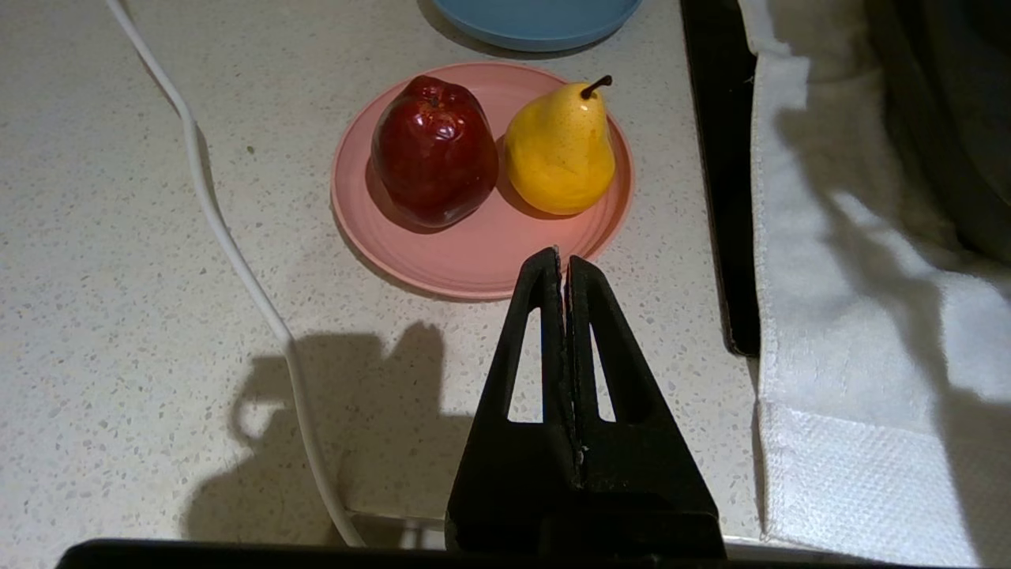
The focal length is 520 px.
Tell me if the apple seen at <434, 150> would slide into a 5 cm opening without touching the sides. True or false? false
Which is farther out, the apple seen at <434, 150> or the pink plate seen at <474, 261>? pink plate
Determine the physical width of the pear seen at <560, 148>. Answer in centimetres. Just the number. 6.6
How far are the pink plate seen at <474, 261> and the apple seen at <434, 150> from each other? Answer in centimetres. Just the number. 7.8
